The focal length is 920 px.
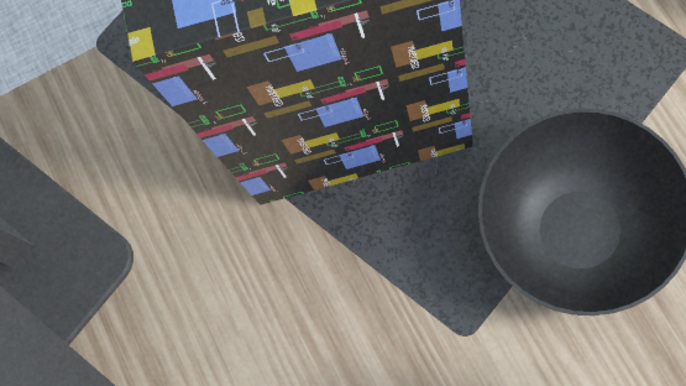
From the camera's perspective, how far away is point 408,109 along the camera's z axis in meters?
0.699

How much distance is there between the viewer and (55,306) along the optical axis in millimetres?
816

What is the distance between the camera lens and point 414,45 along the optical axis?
60.5 centimetres

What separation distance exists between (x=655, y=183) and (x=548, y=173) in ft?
0.293

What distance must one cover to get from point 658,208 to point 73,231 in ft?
1.660

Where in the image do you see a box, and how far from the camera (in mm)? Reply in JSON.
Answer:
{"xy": [312, 53], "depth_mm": 586}

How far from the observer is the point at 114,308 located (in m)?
0.816

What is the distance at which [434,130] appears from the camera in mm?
750

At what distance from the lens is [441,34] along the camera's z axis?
0.599 metres

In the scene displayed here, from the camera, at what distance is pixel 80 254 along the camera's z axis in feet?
2.711

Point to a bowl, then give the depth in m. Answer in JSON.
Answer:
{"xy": [587, 212], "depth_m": 0.766}

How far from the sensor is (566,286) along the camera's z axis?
0.743 m

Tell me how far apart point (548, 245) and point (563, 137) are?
3.58 inches

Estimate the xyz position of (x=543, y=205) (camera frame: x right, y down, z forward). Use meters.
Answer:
(0.171, 0.011, 0.774)

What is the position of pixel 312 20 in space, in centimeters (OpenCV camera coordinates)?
(-1.8, -10.1, 54.9)
